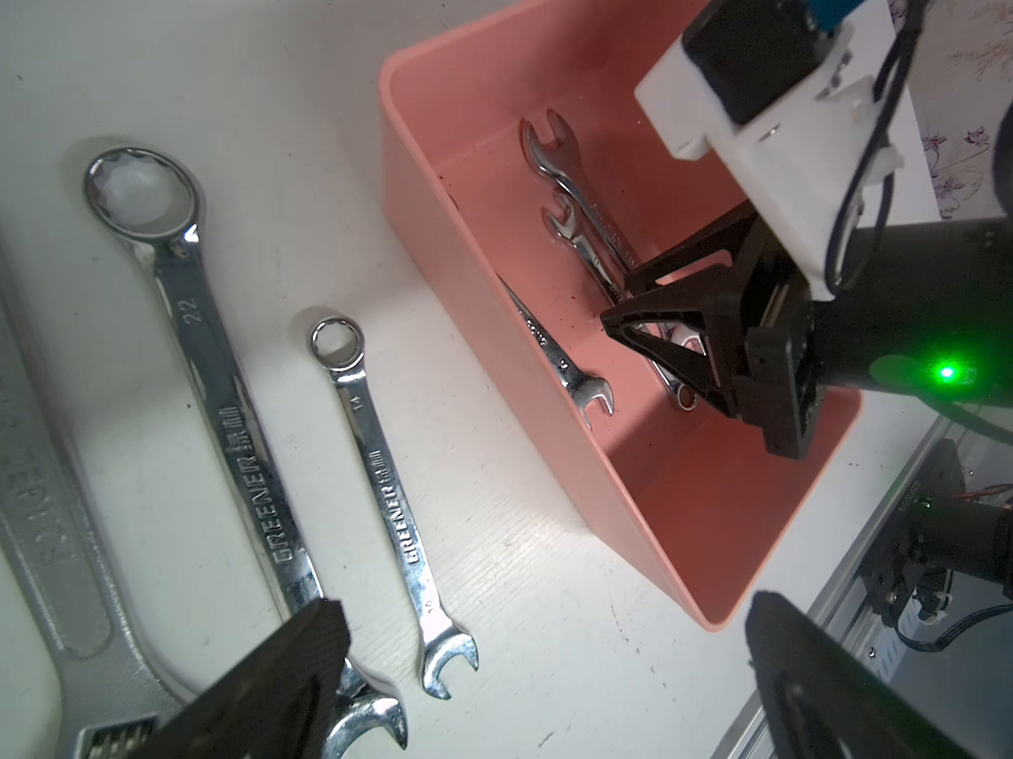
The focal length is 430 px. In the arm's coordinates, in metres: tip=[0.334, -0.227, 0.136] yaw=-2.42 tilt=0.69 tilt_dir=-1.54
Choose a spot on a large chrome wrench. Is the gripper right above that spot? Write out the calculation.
Large chrome wrench: pixel (120, 702)
Where the gripper would land: (431, 497)
Offset right in the picture ≈ -0.109 m
Offset up in the picture ≈ -0.054 m
Picture right, in the arm's axes = (cos(yaw), sin(yaw)) = (cos(-2.42), sin(-2.42)) = (-0.751, -0.661)
Picture up, in the arm's axes = (-sin(yaw), cos(yaw)) = (0.661, -0.751)
Move = offset right · picture right + offset up · picture up = -0.109 · (-0.751, -0.661) + (-0.054) · (0.661, -0.751) = (0.046, 0.113) m
New position = tip + move = (0.334, -0.227) + (0.046, 0.113) = (0.380, -0.114) m
Length of the move = √(0.046² + 0.113²) = 0.122 m
Lined up (within 0.02 m)? 0.122 ≥ 0.02, so no
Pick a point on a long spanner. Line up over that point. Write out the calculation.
Long spanner: pixel (584, 386)
Where the gripper would land: (431, 497)
Offset right in the picture ≈ 0.084 m
Offset up in the picture ≈ 0.050 m
Picture right, in the arm's axes = (cos(yaw), sin(yaw)) = (cos(-2.42), sin(-2.42)) = (-0.751, -0.661)
Picture up, in the arm's axes = (-sin(yaw), cos(yaw)) = (0.661, -0.751)
Move = offset right · picture right + offset up · picture up = 0.084 · (-0.751, -0.661) + 0.050 · (0.661, -0.751) = (-0.030, -0.093) m
New position = tip + move = (0.334, -0.227) + (-0.030, -0.093) = (0.304, -0.320) m
Length of the move = √((-0.030)² + (-0.093)²) = 0.098 m
Lined up before the move (within 0.02 m)? 0.098 ≥ 0.02, so no
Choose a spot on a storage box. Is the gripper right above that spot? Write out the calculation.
Storage box: pixel (491, 64)
Where the gripper would land: (431, 497)
Offset right in the picture ≈ 0.010 m
Offset up in the picture ≈ 0.166 m
Picture right, in the arm's axes = (cos(yaw), sin(yaw)) = (cos(-2.42), sin(-2.42)) = (-0.751, -0.661)
Picture up, in the arm's axes = (-sin(yaw), cos(yaw)) = (0.661, -0.751)
Move = offset right · picture right + offset up · picture up = 0.010 · (-0.751, -0.661) + 0.166 · (0.661, -0.751) = (0.102, -0.131) m
New position = tip + move = (0.334, -0.227) + (0.102, -0.131) = (0.436, -0.358) m
Length of the move = √(0.102² + (-0.131)²) = 0.166 m
Lined up (within 0.02 m)? 0.166 ≥ 0.02, so no
